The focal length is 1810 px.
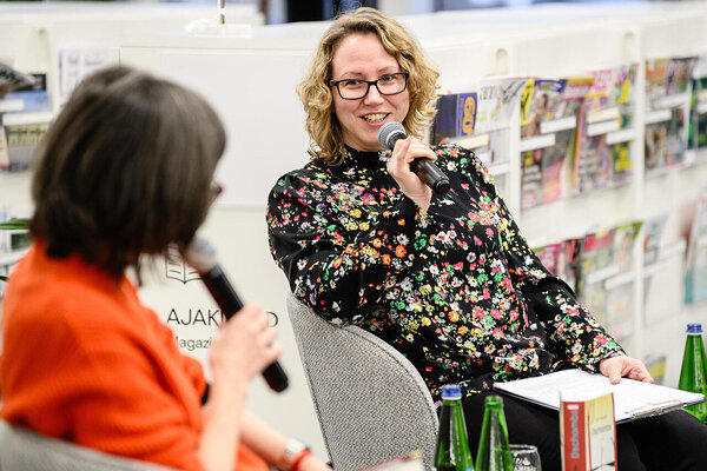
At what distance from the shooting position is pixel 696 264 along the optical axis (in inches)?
316

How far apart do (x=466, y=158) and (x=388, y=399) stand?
80cm

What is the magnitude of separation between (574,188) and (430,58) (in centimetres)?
154

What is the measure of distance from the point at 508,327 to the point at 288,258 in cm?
55

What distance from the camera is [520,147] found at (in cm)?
565

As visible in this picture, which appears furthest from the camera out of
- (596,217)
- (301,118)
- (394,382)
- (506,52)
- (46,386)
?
(596,217)

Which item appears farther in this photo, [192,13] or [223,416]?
[192,13]

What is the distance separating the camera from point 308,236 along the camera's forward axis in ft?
12.8

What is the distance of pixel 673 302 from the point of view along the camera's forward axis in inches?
302

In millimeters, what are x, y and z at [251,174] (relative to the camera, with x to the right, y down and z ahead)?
(-270, -161, 4809)

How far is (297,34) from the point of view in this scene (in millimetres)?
5083

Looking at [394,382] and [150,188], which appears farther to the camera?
[394,382]

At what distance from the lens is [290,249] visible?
3956 mm

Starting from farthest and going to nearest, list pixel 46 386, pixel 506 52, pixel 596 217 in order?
pixel 596 217 > pixel 506 52 > pixel 46 386

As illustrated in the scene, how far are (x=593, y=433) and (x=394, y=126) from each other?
103cm

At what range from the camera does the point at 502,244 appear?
4.34 m

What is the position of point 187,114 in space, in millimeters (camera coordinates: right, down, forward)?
(-214, -156, 2342)

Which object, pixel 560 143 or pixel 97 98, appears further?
pixel 560 143

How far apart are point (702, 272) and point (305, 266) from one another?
15.1 feet

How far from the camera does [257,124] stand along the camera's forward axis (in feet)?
15.7

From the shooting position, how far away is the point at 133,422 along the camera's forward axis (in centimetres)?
225

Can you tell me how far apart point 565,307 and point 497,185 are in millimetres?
1207

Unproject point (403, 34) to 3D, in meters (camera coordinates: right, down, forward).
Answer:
(0.12, -0.47, 4.28)
